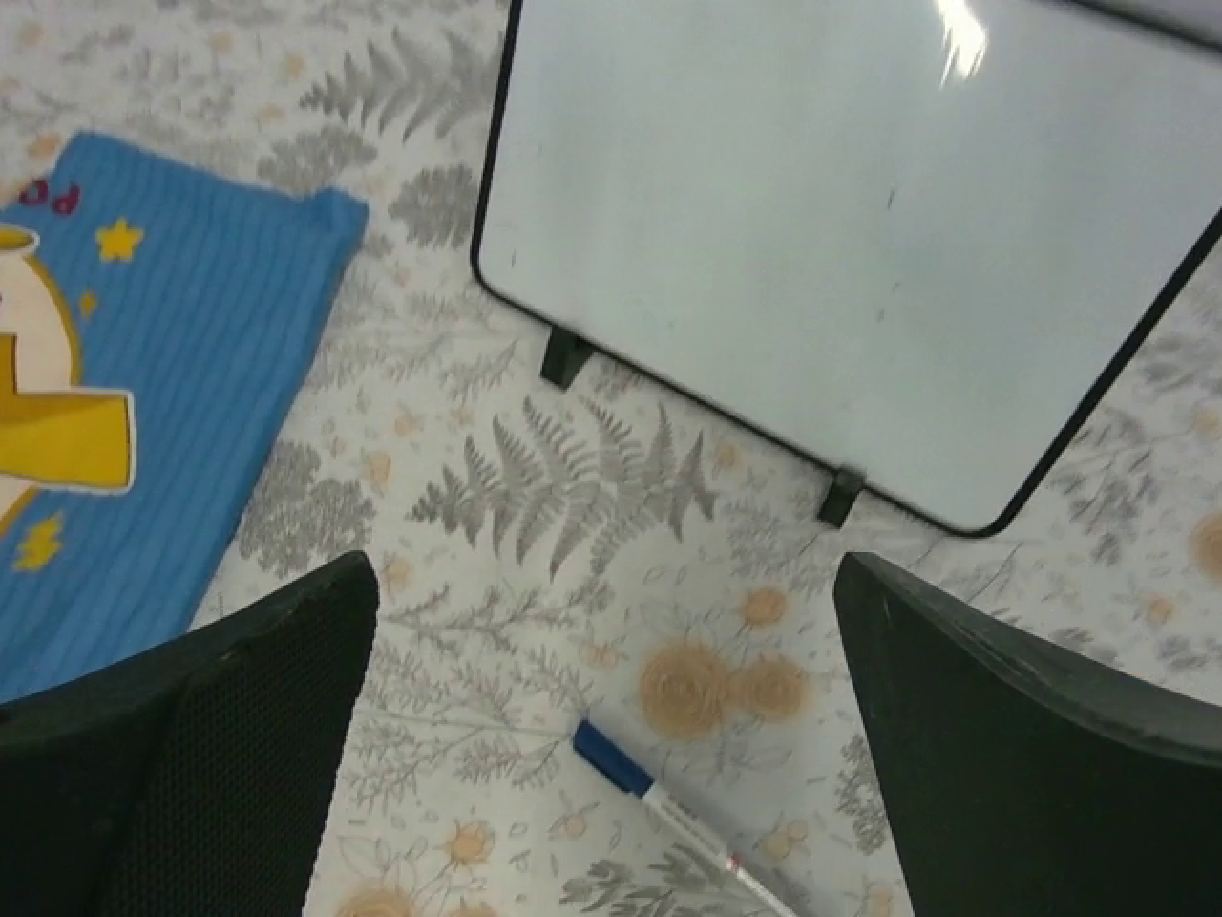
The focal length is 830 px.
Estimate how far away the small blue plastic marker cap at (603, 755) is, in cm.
36.5
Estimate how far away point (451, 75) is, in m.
0.54
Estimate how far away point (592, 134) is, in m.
0.38
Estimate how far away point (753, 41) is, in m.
0.33
